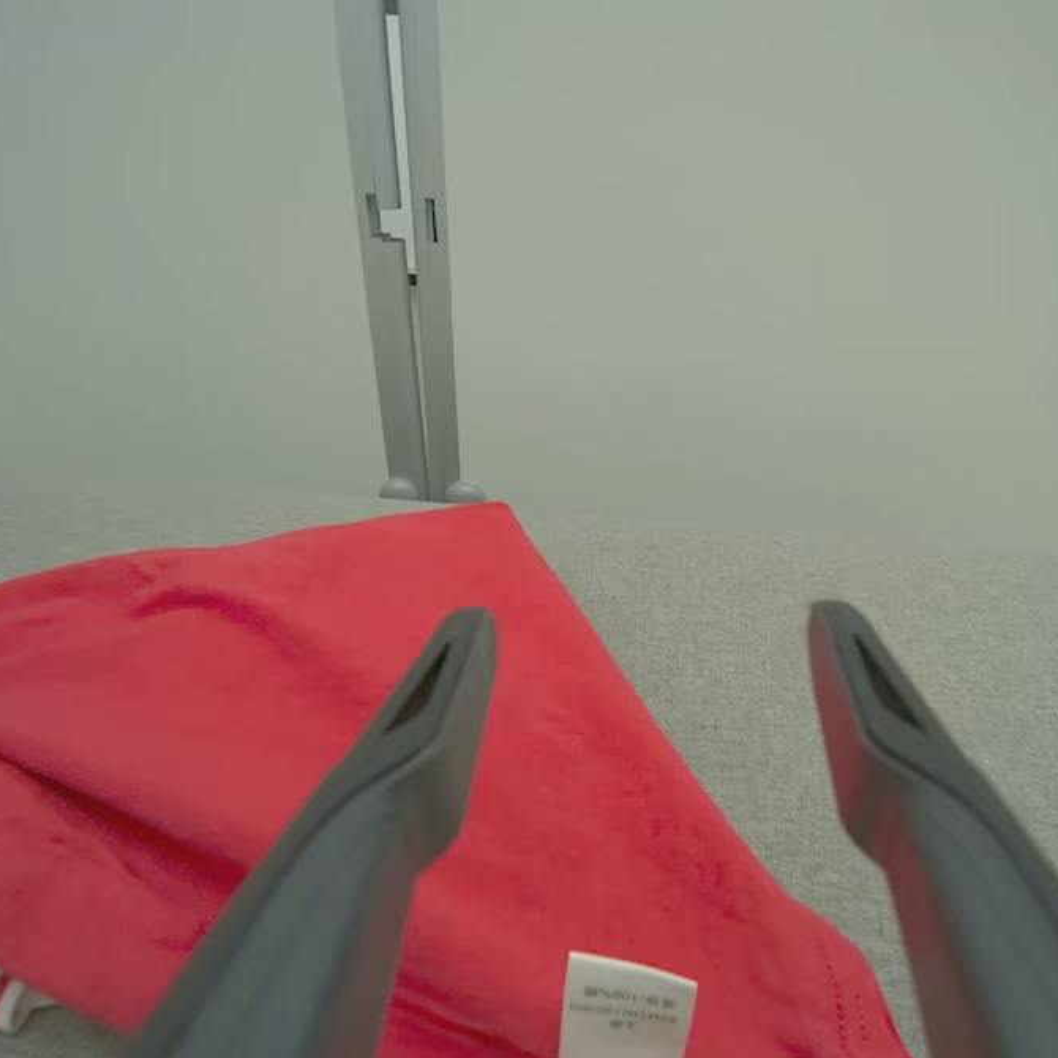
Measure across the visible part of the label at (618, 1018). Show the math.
Physical size ~ 2.6 cm
Endpoints: (563, 1013), (690, 1026)
Size in the image = sqrt((690 - 563)**2 + (1026 - 1013)**2) = 128 px
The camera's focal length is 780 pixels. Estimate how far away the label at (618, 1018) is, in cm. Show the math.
Depth = focal length * physical size / size in the image = 780 * 2.6 / 128 = 15.8 cm
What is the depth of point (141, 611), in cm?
26.1
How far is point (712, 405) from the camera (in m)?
0.74
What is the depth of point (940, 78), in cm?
60.2
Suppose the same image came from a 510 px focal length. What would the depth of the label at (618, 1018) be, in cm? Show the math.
Depth = focal length * physical size / size in the image = 510 * 2.6 / 128 = 10.4 cm
